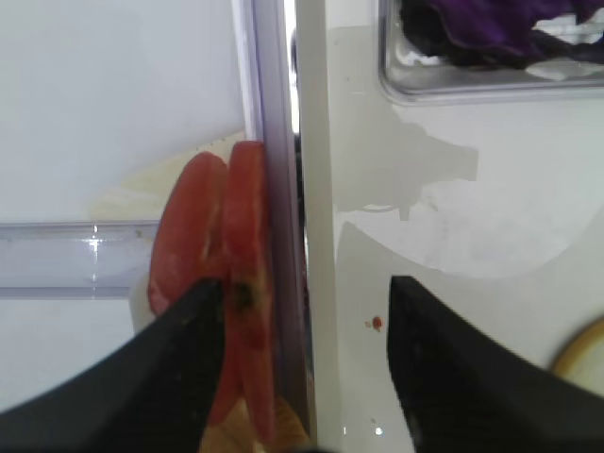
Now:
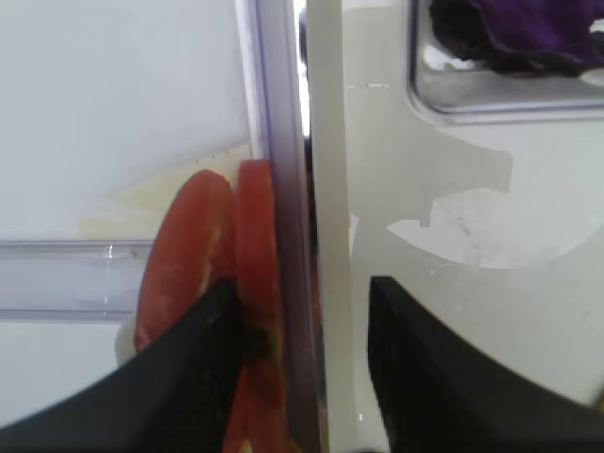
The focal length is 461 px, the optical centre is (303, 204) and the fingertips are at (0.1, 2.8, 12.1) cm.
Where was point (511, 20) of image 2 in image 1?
[466, 19]
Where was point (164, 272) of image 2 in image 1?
[173, 237]
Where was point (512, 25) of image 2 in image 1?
[467, 24]
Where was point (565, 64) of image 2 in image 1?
[510, 57]
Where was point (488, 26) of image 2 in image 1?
[446, 25]
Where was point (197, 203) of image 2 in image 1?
[199, 180]
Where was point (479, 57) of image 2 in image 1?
[442, 53]
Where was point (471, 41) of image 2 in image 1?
[433, 39]
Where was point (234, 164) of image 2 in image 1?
[230, 150]
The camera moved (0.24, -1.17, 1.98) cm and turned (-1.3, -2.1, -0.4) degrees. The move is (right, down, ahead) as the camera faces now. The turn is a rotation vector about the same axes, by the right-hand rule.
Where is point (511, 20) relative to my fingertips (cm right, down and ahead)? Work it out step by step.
In image 1: (466, 19)
Lens distortion: small
Corrected for the turn = (466, 19) rotated by (1.3, 2.1, 0.4) degrees = (488, 5)
Shift in x = 488 - 511 = -23 px
Pixels from centre = 488 - 303 = 185 px
Depth = (focal length × move right - pixels from centre × move ahead) / shift = (461 × 0.24 - 185 × 1.98) / (-23) = (110.64 - 366.3) / (-23) = -255.66 / (-23) = 11.1 cm
Right of the camera = (x - centre x) × depth / focal length = (511 - 303) × 11.1 / 461 = 5.0 cm
Down from the camera = (y - centre y) × depth / focal length = (20 - 204) × 11.1 / 461 = -4.4 cm
Offset = (right, down, depth) - fingertips = (5.0, -4.4, 11.1) - (0.1, 2.8, 12.1) = (4.9, -7.2, -1.0) cm
Would closing now pinch that exact spot? no
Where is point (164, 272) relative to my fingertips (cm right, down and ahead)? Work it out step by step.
In image 1: (173, 237)
Lens distortion: small
Corrected for the turn = (173, 237) rotated by (1.3, 2.1, 0.4) degrees = (191, 225)
Shift in y = 225 - 272 = -47 px
Pixels from centre = 225 - 204 = 21 px
Depth = (focal length × move down - pixels from centre × move ahead) / shift = (461 × (-1.17) - 21 × 1.98) / (-47) = (-539.37 - 41.58) / (-47) = -580.95 / (-47) = 12.4 cm
Right of the camera = (x - centre x) × depth / focal length = (164 - 303) × 12.4 / 461 = -3.7 cm
Down from the camera = (y - centre y) × depth / focal length = (272 - 204) × 12.4 / 461 = 1.8 cm
Offset = (right, down, depth) - fingertips = (-3.7, 1.8, 12.4) - (0.1, 2.8, 12.1) = (-3.8, -1.0, 0.3) cm
Would closing now pinch that exact spot? maybe
